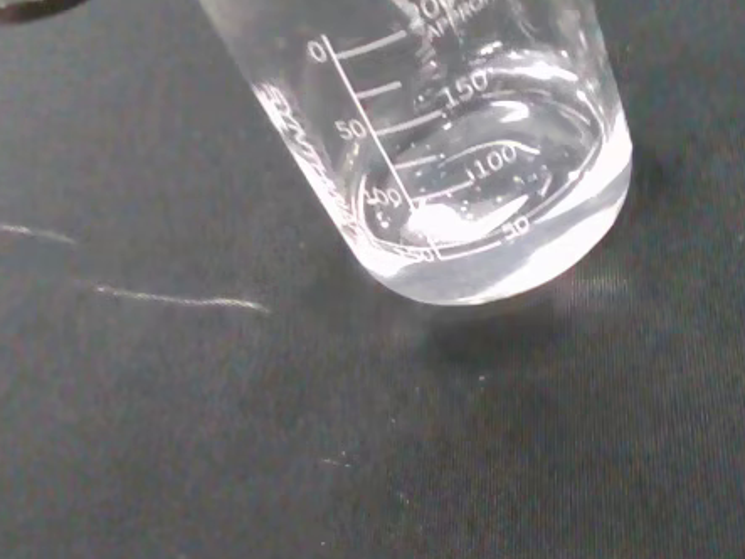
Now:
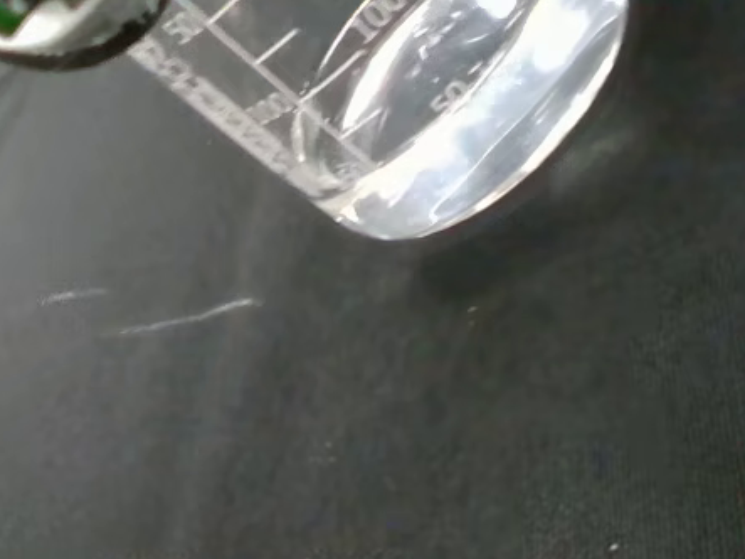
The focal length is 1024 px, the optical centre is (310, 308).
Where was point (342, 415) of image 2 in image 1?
[356, 431]
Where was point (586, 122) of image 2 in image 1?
[588, 259]
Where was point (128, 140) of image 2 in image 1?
[91, 92]
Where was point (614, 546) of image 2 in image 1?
out of view
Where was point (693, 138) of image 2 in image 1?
[674, 304]
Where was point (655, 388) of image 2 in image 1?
[633, 480]
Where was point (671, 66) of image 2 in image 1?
[660, 240]
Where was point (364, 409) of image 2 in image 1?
[378, 433]
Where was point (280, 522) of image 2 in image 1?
[294, 506]
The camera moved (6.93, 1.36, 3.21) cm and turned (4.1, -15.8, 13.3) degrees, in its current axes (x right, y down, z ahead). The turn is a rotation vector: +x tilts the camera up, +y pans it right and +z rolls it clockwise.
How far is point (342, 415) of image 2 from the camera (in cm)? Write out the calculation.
Same point in image 1: (356, 431)
Lens distortion: small
With the camera's turn undone = (356, 431) rotated by (-4.1, 15.8, -13.3) degrees = (688, 466)
Shift in x = 688 - 342 = 346 px
Pixels from centre = 688 - 310 = 378 px
Depth = (focal length * move right - pixels from centre * move ahead) / shift = (1024 * 6.93 - 378 * 3.21) / 346 = (7096.32 - 1213.38) / 346 = 5882.94 / 346 = 17.0 cm
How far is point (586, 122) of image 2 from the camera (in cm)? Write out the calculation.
Same point in image 1: (588, 259)
Lens distortion: small
With the camera's turn undone = (588, 259) rotated by (-4.1, 15.8, -13.3) degrees = (907, 225)
Shift in x = 907 - 586 = 321 px
Pixels from centre = 907 - 310 = 597 px
Depth = (focal length * move right - pixels from centre * move ahead) / shift = (1024 * 6.93 - 597 * 3.21) / 321 = (7096.32 - 1916.37) / 321 = 5179.95 / 321 = 16.1 cm
